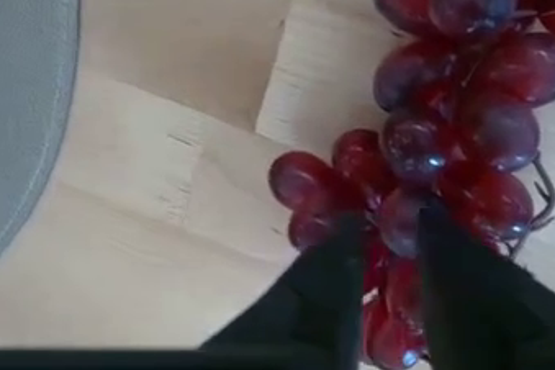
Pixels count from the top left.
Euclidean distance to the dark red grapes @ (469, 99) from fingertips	3.6 centimeters
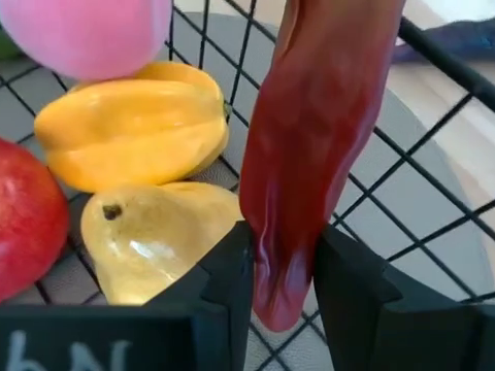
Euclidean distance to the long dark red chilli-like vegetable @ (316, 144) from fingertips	3.7 centimeters
